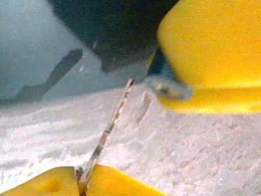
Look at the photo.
distance from the surface at (180,49) to the surface at (213,161) is roughly 19.4 cm
In this image, the depth of the surface at (180,49) is roughly 8.5 cm.
From the viewpoint of this photo, the surface at (199,132) is 27.0 cm away.
